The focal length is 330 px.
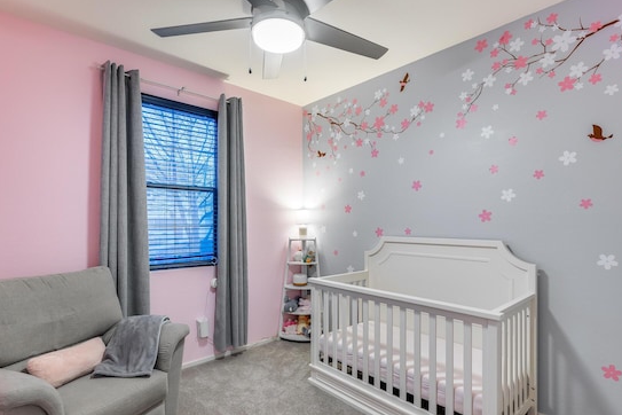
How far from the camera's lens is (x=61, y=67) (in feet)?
7.57

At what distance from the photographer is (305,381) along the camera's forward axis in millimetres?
2545

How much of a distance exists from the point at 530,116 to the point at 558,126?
0.56 ft

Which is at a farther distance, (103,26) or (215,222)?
(215,222)

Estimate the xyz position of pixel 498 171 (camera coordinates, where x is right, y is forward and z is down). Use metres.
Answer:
(1.28, 2.29, -0.24)

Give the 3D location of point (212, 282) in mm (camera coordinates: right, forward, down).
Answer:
(-910, 3025, 697)

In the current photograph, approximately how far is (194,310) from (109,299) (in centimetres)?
87

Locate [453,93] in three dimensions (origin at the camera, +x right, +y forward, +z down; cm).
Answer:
(106, 252, -84)

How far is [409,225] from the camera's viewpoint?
2.77 metres

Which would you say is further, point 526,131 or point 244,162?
point 244,162

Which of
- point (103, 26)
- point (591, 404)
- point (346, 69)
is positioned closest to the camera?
point (591, 404)

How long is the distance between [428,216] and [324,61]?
1.51m

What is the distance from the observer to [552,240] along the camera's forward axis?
2.05m

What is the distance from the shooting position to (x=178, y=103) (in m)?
2.88

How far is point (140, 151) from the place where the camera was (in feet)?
8.29

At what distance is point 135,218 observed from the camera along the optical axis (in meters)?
2.50

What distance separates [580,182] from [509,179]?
373 millimetres

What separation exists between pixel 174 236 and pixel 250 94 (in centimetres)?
158

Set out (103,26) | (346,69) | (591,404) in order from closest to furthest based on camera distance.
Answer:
(591,404), (103,26), (346,69)

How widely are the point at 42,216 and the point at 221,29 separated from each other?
1705 mm

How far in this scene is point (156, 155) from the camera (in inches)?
109

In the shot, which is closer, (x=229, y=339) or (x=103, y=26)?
(x=103, y=26)

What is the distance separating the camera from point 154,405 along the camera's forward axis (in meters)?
1.74
